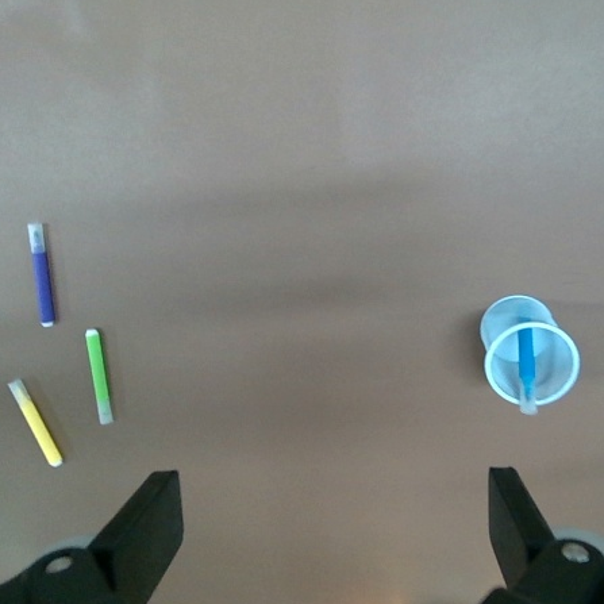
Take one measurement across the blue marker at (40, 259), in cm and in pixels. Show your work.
True size: about 13.2 cm
Endpoints: (35, 222), (49, 326)
Apparent size = sqrt((49 - 35)^2 + (326 - 222)^2) = 105 px
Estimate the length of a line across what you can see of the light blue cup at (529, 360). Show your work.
True size: about 12.6 cm
Endpoints: (489, 308), (559, 398)
Apparent size = sqrt((559 - 489)^2 + (398 - 308)^2) = 114 px
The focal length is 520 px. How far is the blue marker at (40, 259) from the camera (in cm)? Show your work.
Distance from the camera = focal length * true size / apparent size = 520 * 13.2 / 105 = 65.4 cm
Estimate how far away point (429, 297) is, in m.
0.606
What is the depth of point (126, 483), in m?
0.732
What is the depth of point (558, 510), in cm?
66.1
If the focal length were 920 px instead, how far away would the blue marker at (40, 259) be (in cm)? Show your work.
Distance from the camera = focal length * true size / apparent size = 920 * 13.2 / 105 = 115.7 cm
